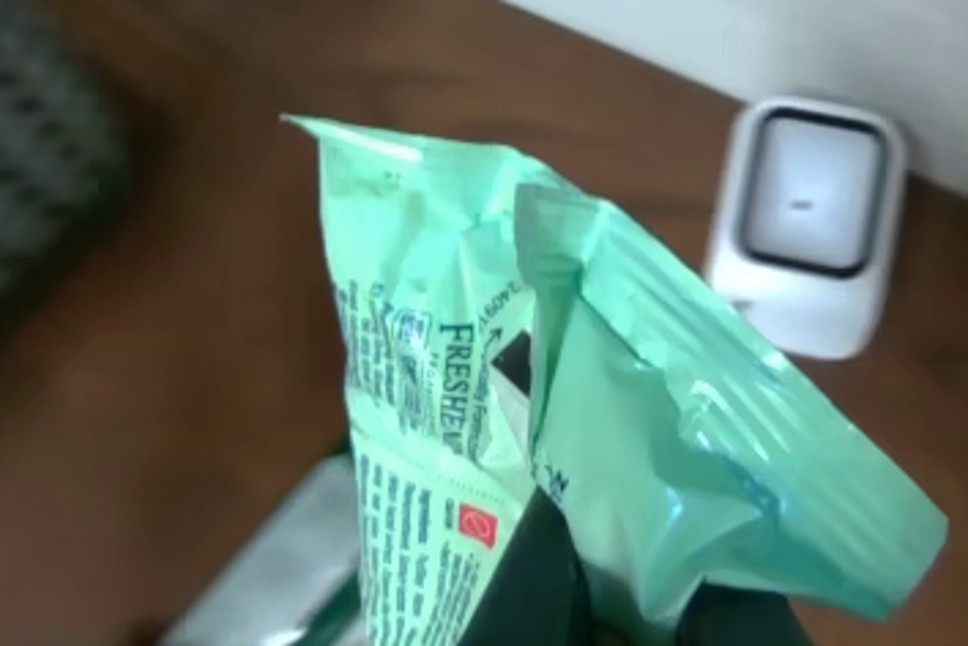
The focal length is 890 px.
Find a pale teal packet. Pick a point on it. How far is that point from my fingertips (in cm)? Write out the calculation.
Where the fingertips would meet: pixel (613, 546), depth ≈ 9.5 cm
Pale teal packet: pixel (717, 483), depth ≈ 8.1 cm
Forward = object depth − fingertip depth = 8.1 − 9.5 = -1.4 cm
Right of the fingertips ≈ 0.9 cm
Down from the fingertips ≈ -1.1 cm
Distance = √(forward² + right² + down²) = √((-1.4)² + 0.9² + (-1.1)²) = 2.0 cm
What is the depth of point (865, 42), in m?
0.47
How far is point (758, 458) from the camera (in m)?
0.08
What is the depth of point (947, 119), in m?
0.49
